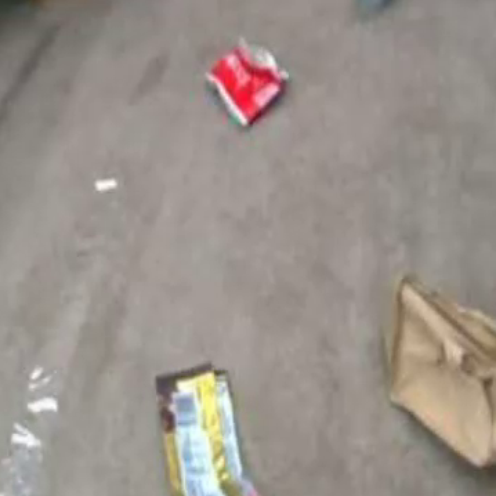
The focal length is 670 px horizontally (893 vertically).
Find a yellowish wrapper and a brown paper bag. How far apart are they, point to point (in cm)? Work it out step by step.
Yellowish wrapper: at (214, 462), depth: about 64.8 cm
Brown paper bag: at (474, 373), depth: about 56.2 cm
Gap in the image plane: about 23.1 cm
Depth gap = 64.8 - 56.2 = 8.6 cm
Total distance = sqrt(gap in the image plane^2 + depth gap^2) = sqrt(23.1^2 + 8.6^2) = 24.6 cm
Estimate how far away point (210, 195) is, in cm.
94.6
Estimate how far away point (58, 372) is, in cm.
81.1
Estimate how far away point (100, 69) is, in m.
1.33
